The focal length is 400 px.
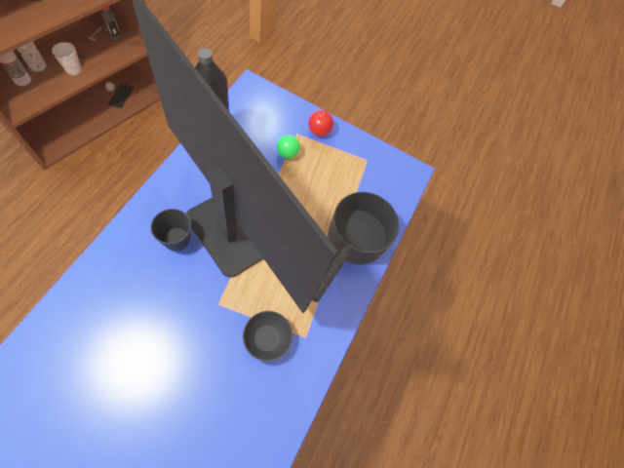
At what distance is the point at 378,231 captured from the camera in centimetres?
110.0

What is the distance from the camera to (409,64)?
2418 millimetres

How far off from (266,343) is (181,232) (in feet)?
1.161

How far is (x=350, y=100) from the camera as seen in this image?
2.236 metres

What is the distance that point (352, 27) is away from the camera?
8.132 feet

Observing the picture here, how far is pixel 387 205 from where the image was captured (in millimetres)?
1040

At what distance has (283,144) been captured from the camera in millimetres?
1104

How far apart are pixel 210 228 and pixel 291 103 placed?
0.487m

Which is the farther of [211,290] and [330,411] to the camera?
[330,411]

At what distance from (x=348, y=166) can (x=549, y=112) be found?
1.898 metres

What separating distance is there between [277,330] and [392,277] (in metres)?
0.997

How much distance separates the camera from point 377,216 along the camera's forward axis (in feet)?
3.630

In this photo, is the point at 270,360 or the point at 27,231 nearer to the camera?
the point at 270,360

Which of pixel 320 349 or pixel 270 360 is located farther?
pixel 320 349

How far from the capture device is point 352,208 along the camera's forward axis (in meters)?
1.107

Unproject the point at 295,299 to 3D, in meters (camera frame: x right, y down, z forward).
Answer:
(-0.034, 0.141, 0.856)

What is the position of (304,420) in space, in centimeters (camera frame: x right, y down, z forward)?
(-1.6, 41.4, 88.6)
